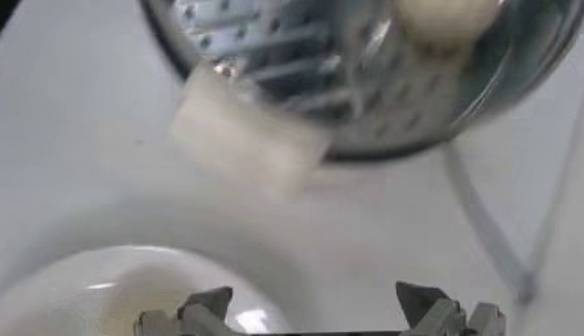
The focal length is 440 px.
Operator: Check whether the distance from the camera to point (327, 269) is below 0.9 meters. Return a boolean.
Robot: true
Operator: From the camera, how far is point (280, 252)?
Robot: Maybe 0.432 meters.
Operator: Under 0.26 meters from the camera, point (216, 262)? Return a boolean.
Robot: false
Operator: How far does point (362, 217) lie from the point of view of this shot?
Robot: 0.451 meters or so.
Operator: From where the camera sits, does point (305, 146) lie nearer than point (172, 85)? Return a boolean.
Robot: true
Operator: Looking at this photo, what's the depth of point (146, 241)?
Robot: Point (146, 241) sits about 0.417 meters away.
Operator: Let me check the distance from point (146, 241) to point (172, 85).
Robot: Roughly 0.157 meters in a straight line.
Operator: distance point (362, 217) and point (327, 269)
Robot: Estimated: 0.065 meters.
